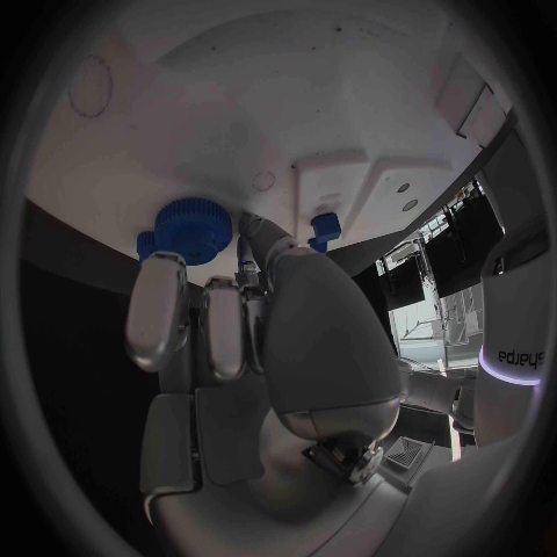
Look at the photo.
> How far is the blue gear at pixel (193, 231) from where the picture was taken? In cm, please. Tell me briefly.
In this image, the depth of the blue gear at pixel (193, 231) is roughly 9.4 centimetres.
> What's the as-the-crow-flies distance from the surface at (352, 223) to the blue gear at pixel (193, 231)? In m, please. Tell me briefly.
Going straight from the surface at (352, 223) to the blue gear at pixel (193, 231) covers 0.158 metres.
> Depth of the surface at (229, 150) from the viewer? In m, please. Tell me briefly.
The camera is separated from the surface at (229, 150) by 0.068 metres.
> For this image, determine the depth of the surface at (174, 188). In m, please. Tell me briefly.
The camera is separated from the surface at (174, 188) by 0.076 metres.
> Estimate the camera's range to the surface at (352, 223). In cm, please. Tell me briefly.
Along the camera's viewing axis, the surface at (352, 223) is 15.9 centimetres out.
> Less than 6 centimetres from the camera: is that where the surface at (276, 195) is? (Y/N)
N
